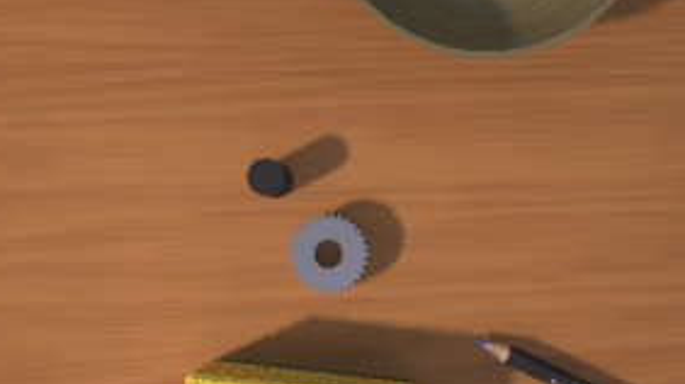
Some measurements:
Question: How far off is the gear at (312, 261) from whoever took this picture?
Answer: 32.5 centimeters

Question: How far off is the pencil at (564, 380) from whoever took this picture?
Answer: 30.9 centimeters

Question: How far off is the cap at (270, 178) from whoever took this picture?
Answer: 32.1 centimeters

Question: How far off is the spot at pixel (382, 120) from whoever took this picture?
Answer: 33.8 centimeters

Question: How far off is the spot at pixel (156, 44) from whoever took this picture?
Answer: 35.6 centimeters

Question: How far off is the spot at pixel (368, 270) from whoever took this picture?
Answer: 33.4 centimeters

